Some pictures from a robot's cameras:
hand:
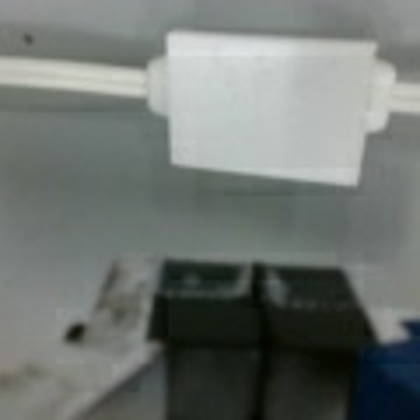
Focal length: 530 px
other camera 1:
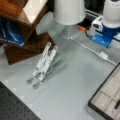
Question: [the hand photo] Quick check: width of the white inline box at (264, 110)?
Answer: 30 mm

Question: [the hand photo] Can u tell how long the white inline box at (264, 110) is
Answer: 58 mm

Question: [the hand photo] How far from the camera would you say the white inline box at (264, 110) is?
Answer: 115 mm

